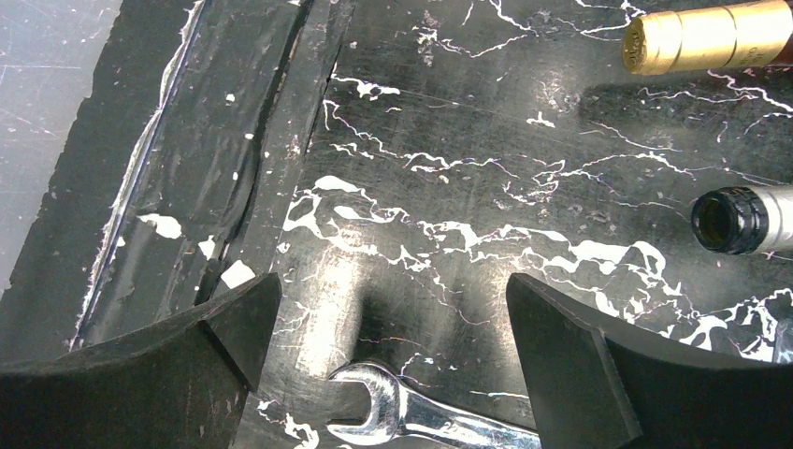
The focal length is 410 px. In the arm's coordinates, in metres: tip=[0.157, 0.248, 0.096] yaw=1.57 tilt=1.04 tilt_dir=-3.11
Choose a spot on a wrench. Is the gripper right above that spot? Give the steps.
Wrench: pixel (406, 415)
Going straight down, the gripper lands at: (400, 286)
Gap right in the picture ≈ 0.002 m
Gap up in the picture ≈ -0.069 m
Picture right, in the arm's axes = (cos(yaw), sin(yaw)) = (cos(1.57), sin(1.57)) = (0.001, 1.000)
Picture up, in the arm's axes = (-sin(yaw), cos(yaw)) = (-1.000, 0.001)
Move = gap right · picture right + gap up · picture up = 0.002 · (0.001, 1.000) + (-0.069) · (-1.000, 0.001) = (0.069, 0.002) m
Goal = tip + move = (0.157, 0.248) + (0.069, 0.002) = (0.226, 0.250) m
Distance to move = √(0.069² + 0.002²) = 0.069 m
Lined up (within 0.02 m)? 0.069 ≥ 0.02, so no
